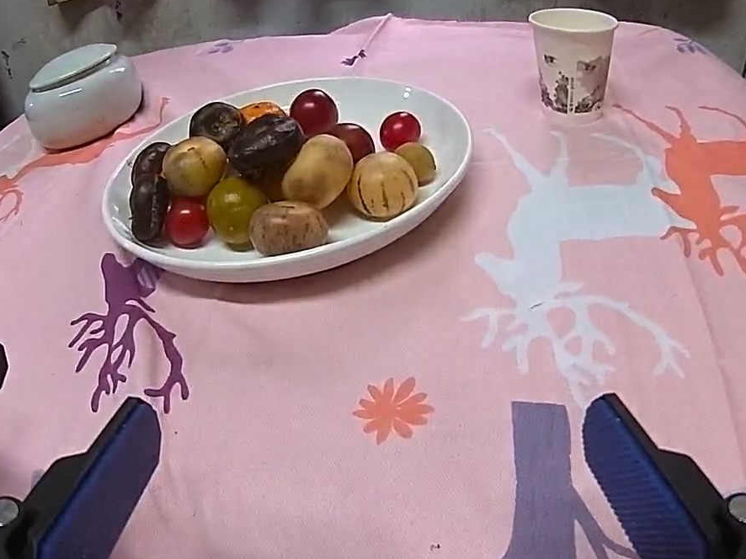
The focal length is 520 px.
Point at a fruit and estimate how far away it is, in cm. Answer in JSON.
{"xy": [318, 174], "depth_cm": 27.8}
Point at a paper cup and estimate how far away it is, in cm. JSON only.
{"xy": [575, 41], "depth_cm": 34.1}
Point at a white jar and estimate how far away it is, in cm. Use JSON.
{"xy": [84, 91], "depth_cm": 44.9}
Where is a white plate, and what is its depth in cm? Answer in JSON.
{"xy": [365, 102], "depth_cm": 41.6}
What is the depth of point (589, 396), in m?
0.202
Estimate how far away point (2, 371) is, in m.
0.128
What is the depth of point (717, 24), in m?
0.848
